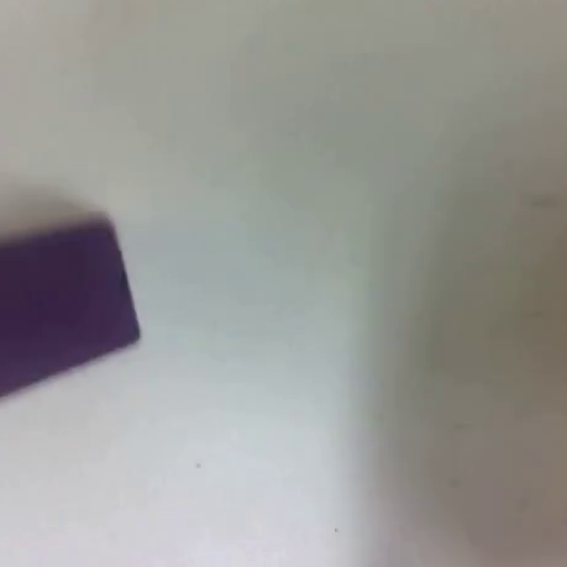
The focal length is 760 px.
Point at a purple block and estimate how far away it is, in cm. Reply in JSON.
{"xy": [50, 294], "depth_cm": 16.1}
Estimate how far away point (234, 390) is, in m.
0.189
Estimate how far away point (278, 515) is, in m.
0.196
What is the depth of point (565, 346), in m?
0.209
